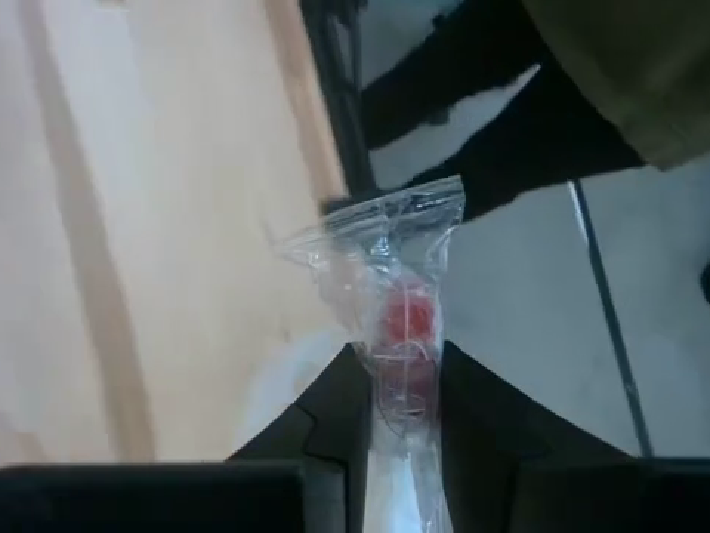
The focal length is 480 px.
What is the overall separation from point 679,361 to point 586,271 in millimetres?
554

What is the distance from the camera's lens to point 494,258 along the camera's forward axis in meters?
1.341

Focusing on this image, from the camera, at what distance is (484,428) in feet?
0.220

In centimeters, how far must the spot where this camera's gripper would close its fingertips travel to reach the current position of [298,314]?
14.2

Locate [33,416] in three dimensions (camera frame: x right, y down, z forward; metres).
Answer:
(-0.124, 0.058, 0.183)

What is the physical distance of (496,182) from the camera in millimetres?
740

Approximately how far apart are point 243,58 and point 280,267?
11.5 centimetres

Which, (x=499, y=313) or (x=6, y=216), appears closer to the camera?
(x=6, y=216)

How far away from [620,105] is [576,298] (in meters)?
1.105

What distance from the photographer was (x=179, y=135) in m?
0.232

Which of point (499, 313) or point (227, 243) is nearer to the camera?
point (227, 243)

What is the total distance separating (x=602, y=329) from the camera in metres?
1.531

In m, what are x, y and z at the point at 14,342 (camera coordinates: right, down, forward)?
(-0.132, 0.030, 0.185)

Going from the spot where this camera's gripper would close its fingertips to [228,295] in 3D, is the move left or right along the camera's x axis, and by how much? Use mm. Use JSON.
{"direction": "left", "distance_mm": 71}

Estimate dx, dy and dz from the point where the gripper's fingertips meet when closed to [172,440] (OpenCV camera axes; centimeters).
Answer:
(-9.0, 5.5, 9.7)

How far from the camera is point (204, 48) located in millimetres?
247

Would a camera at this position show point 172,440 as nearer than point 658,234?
Yes

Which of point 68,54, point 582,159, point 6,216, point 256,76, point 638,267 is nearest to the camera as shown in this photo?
point 6,216

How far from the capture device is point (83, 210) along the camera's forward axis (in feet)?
0.674

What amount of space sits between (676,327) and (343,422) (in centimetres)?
203.9

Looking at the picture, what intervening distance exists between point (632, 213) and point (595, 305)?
0.429m

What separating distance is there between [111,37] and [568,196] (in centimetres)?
157.1

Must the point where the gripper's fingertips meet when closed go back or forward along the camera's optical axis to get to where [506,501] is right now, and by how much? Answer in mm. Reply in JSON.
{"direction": "back", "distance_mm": 49}

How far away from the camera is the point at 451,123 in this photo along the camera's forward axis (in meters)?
1.348

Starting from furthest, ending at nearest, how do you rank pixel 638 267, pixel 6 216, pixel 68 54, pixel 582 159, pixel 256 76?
pixel 638 267
pixel 582 159
pixel 256 76
pixel 68 54
pixel 6 216

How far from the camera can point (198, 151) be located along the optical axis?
0.236 meters

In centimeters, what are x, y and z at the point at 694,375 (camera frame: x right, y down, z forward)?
(124.5, 39.9, 173.0)
